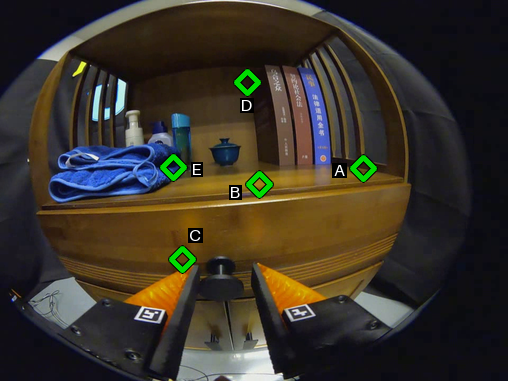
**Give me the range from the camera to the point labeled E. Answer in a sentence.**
In camera coordinates, the point labeled E has a depth of 27 centimetres.

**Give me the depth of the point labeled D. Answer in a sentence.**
In camera coordinates, the point labeled D has a depth of 42 centimetres.

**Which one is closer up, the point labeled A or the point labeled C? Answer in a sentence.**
Between the point labeled A and the point labeled C, the one more in the foreground is the point labeled C.

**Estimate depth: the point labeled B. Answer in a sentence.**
Relative to the camera, the point labeled B sits at a depth of 17 centimetres.

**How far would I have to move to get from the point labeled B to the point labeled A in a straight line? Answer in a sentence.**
In the real scene, the point labeled B and the point labeled A are separated by 22 centimetres, point to point.

